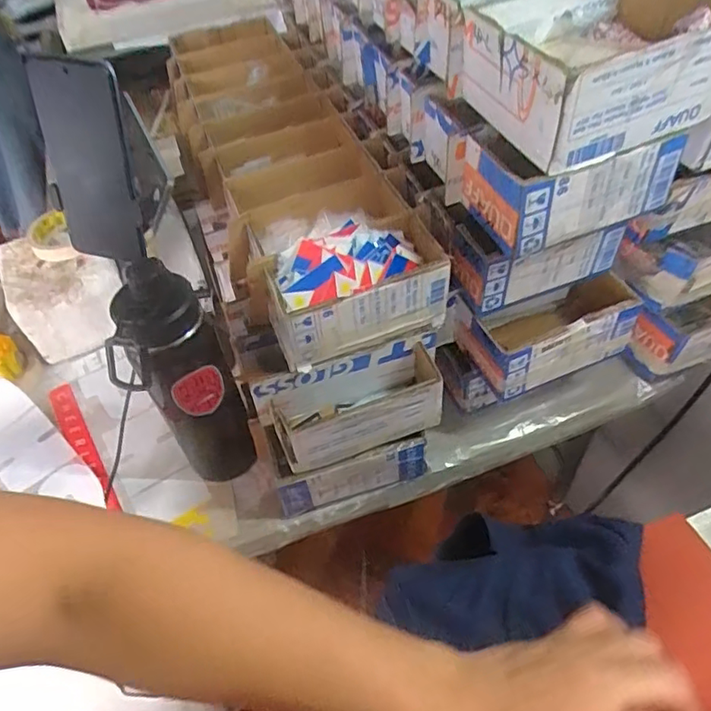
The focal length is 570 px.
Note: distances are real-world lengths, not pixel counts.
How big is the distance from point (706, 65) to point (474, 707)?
1.453 ft

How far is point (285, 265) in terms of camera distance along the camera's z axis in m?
0.513

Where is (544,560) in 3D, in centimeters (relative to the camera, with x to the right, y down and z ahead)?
(13.5, 14.7, 41.0)

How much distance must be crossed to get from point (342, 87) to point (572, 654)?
2.156 feet

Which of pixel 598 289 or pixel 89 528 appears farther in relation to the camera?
pixel 598 289

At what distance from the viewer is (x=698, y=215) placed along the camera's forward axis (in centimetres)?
57.3

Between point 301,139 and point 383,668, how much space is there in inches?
22.58

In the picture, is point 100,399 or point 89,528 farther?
point 100,399

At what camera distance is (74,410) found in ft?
2.380

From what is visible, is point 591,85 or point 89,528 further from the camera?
point 591,85

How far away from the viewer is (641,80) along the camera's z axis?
391 mm

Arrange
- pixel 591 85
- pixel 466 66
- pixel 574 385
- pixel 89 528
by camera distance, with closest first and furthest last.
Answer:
pixel 89 528 → pixel 591 85 → pixel 466 66 → pixel 574 385

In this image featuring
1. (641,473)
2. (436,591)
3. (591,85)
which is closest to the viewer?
(591,85)

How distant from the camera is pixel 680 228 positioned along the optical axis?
1.900 feet

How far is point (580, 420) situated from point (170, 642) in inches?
20.62

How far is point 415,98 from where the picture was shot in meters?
0.523

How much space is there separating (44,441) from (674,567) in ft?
2.278

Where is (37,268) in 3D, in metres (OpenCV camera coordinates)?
(-0.411, -0.113, 0.741)

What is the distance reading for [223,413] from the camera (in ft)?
2.159

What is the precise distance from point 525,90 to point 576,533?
339mm

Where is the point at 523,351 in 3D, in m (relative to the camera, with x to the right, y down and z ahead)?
(0.158, -0.004, 0.538)

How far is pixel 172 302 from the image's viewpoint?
0.460 meters

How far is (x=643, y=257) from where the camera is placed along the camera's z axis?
637 millimetres
